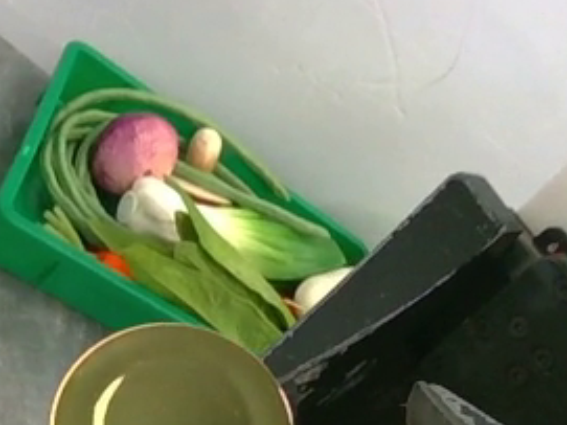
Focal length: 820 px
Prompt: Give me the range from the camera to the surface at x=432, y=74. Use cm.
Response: Estimated at 78.8 cm.

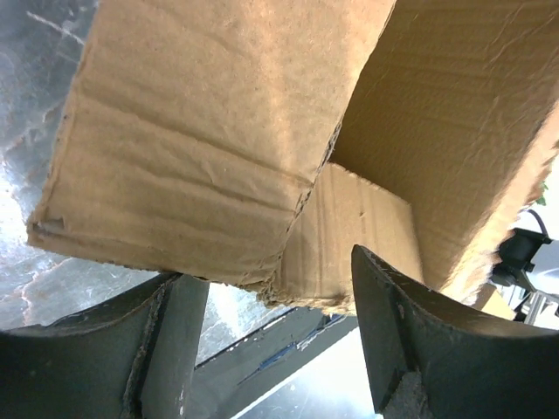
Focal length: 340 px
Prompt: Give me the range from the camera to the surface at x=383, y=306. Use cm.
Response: Estimated at 10.0 cm.

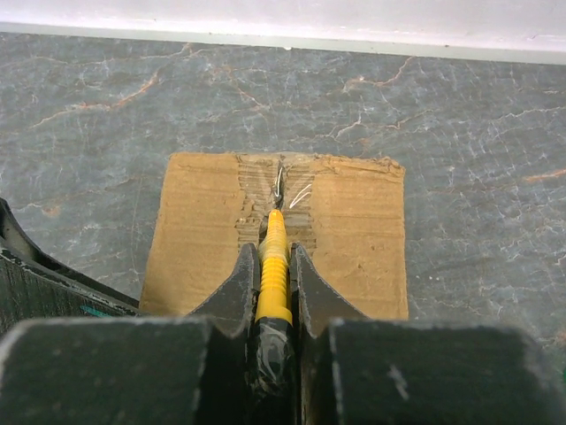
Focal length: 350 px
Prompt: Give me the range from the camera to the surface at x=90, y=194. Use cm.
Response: Estimated at 41.8 cm.

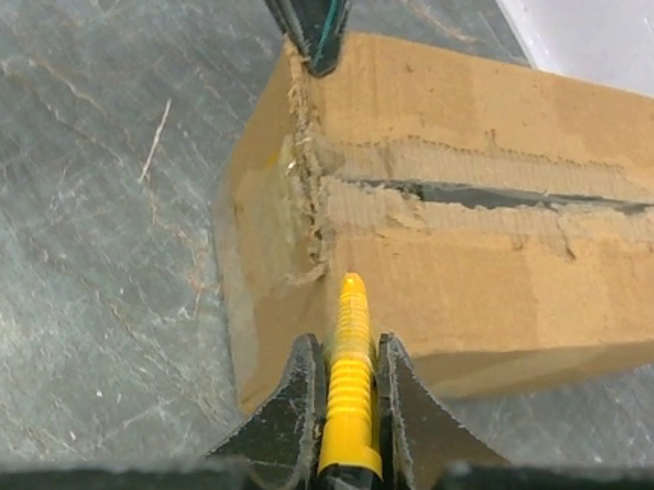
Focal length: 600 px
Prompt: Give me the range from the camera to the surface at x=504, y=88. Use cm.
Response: Estimated at 30.3 cm.

